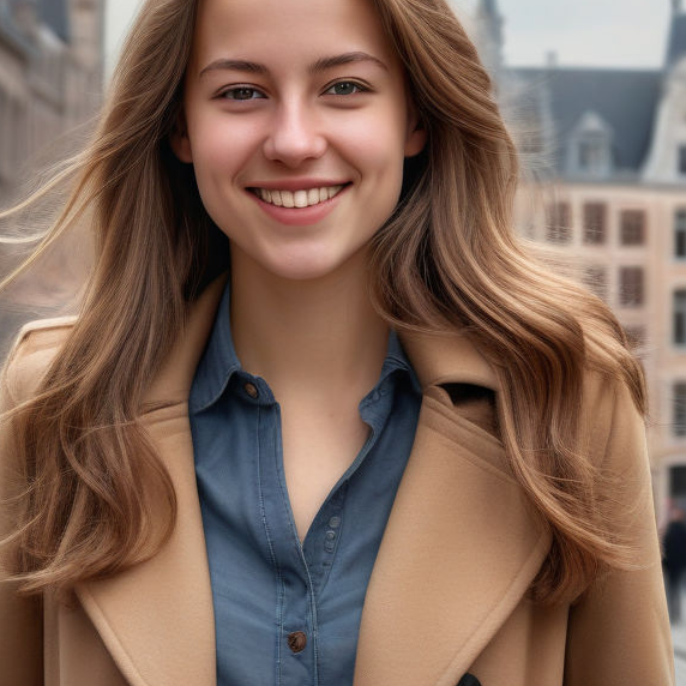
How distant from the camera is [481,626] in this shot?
2233 mm

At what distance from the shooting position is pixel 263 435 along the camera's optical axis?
2398 millimetres

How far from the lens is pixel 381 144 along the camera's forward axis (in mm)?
2357

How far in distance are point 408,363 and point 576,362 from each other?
0.65 feet

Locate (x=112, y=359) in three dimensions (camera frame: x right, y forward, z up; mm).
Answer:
(-249, 2438, -17)

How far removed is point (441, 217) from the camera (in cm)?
248

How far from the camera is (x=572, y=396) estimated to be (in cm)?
231

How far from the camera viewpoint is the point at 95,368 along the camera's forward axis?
2.41 metres

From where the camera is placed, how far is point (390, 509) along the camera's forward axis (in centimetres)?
235

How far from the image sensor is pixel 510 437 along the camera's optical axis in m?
2.26

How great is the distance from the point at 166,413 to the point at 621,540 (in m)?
0.50

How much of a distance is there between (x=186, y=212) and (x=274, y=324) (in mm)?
238

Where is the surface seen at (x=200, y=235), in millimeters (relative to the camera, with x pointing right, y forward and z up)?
(-164, 2618, 124)

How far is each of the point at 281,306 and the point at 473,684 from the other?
1.56 ft

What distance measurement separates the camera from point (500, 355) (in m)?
2.35

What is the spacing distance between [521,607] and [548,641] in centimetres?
5

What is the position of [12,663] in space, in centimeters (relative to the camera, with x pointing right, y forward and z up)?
(-35, 239, -34)

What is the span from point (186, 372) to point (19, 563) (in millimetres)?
280
